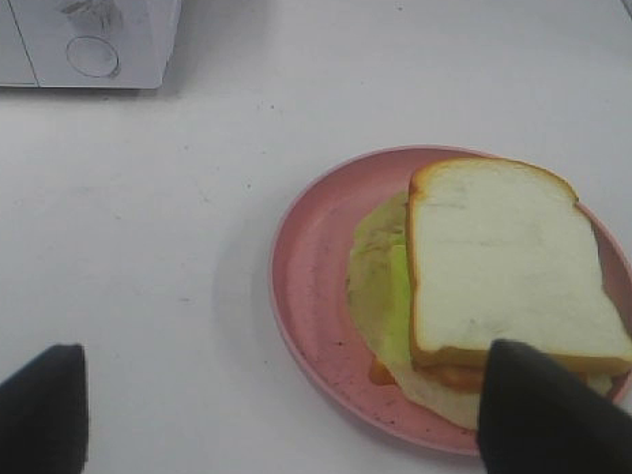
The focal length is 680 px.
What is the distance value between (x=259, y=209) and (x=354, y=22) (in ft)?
0.767

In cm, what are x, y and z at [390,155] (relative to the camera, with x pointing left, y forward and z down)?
(-5.0, 46.2, -5.5)

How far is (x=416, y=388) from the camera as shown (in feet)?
1.207

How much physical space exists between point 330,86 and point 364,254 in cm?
18.6

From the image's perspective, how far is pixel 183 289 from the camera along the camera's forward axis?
41.8 cm

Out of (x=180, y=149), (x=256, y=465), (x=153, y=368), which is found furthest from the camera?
(x=180, y=149)

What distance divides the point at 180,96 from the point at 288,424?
0.923 ft

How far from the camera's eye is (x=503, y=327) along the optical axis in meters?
0.353

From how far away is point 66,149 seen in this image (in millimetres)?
489

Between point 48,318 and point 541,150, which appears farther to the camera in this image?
point 541,150

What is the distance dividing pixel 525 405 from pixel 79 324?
34.1cm

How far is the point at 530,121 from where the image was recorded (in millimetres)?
532

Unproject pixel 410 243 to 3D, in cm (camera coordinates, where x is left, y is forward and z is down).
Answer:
(-5.3, 38.4, 0.3)

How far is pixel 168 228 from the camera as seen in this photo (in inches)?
17.62

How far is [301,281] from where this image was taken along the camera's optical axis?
42.0cm

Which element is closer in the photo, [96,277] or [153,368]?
[153,368]

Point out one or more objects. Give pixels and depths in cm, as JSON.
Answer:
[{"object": "pink plate", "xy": [305, 262], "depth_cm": 42.8}, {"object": "sandwich", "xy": [503, 274], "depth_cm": 37.3}]

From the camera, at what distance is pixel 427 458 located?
36.2 cm
